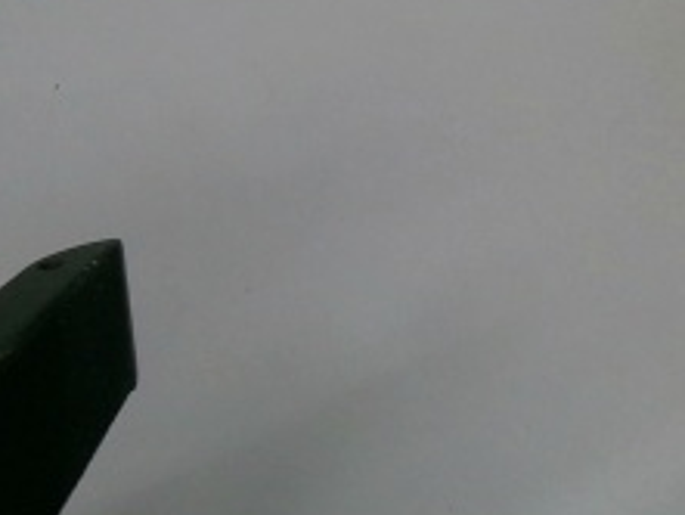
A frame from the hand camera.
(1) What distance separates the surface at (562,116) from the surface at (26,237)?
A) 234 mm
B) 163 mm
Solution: B) 163 mm
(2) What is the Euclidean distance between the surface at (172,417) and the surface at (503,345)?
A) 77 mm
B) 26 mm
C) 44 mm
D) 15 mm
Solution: A) 77 mm
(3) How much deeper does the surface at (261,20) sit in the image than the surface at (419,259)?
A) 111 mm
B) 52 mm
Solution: B) 52 mm
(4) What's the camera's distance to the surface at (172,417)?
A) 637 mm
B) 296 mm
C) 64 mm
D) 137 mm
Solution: D) 137 mm
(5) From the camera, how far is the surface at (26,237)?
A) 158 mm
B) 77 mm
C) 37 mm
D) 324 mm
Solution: A) 158 mm
